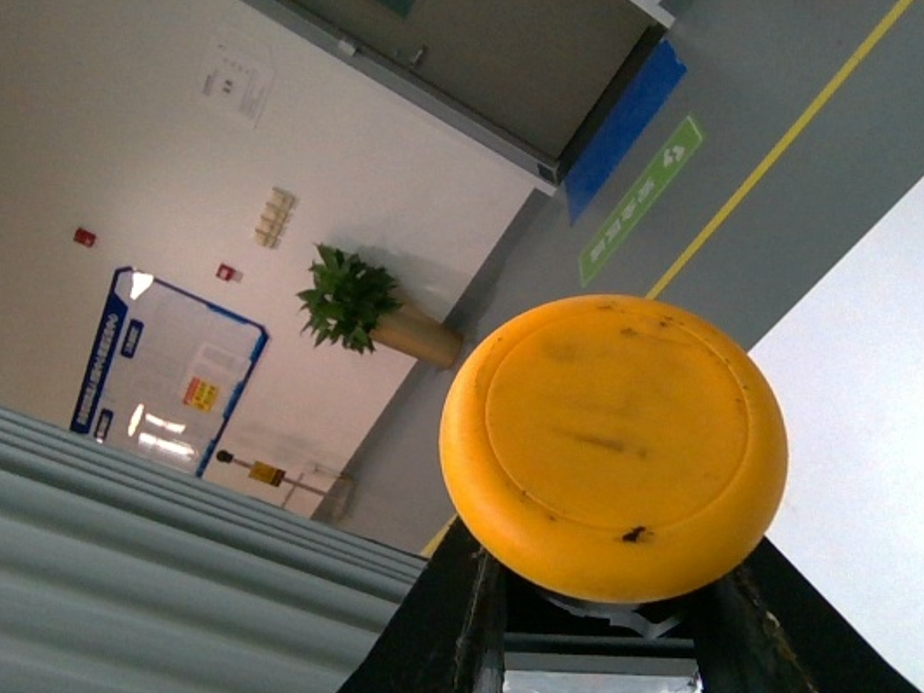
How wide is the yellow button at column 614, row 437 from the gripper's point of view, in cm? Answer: Best guess: 3.7 cm.
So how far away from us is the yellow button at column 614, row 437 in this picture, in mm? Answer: I'd estimate 73 mm.
